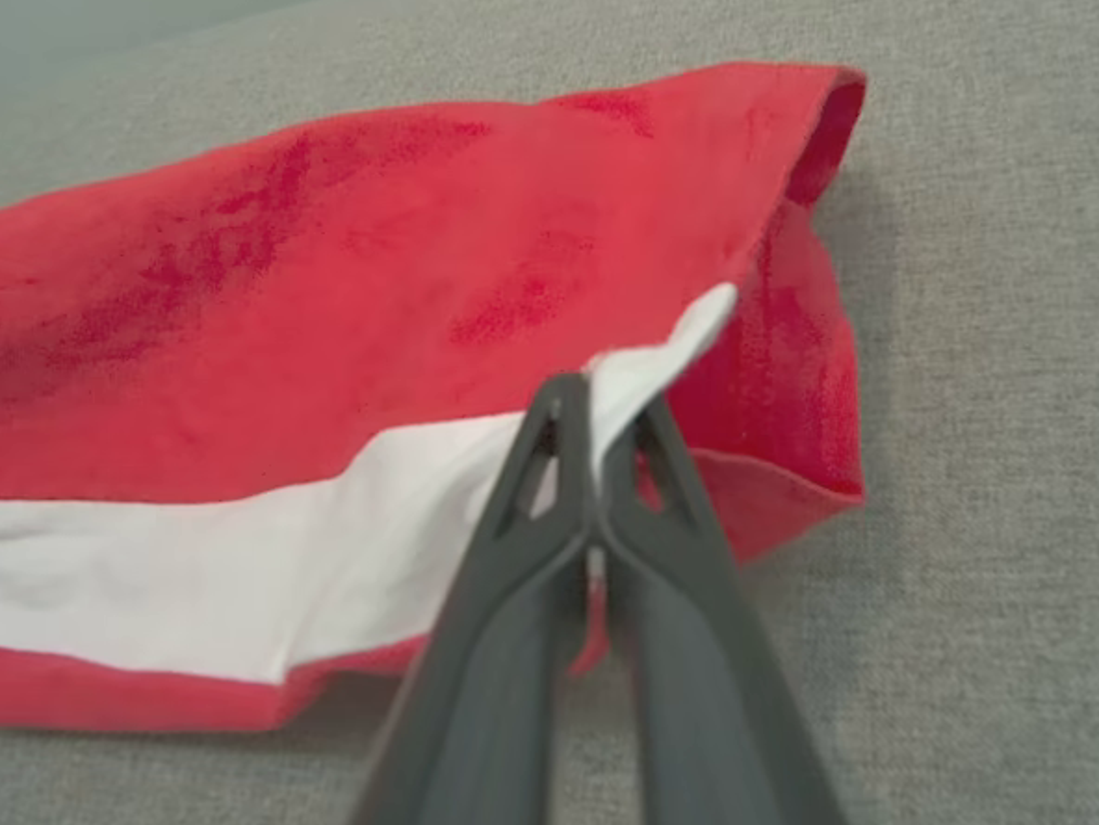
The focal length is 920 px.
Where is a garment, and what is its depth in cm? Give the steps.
Location: (49, 461)
Opposite edges: (104, 182), (243, 728)
Span in the image = √((243 − 104)² + (728 − 182)²) = 563 px
Actual span ≈ 11.6 cm
Depth = focal length × actual span ÷ span in the image = 920 × 11.6 ÷ 563 = 19.0 cm
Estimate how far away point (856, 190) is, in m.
0.204
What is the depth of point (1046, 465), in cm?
15.5
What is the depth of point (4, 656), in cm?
19.1
